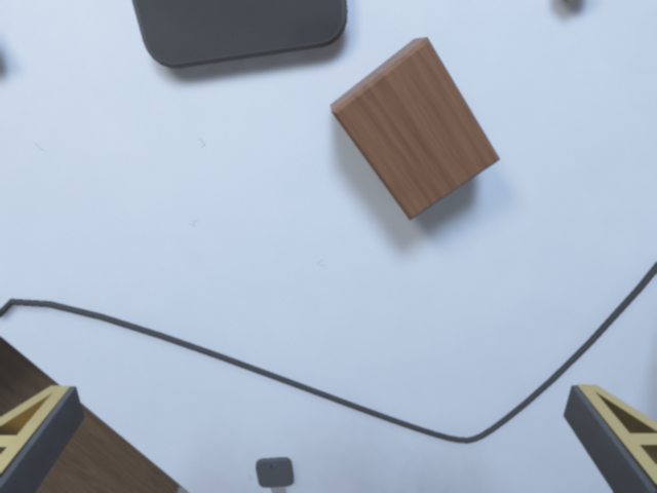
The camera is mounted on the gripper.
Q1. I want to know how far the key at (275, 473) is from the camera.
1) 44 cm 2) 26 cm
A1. 2)

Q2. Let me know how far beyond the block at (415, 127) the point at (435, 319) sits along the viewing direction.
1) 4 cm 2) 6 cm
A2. 2)

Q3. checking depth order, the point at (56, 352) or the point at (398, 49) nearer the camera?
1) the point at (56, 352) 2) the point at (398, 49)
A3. 2)

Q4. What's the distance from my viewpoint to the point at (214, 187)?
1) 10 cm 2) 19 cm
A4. 2)

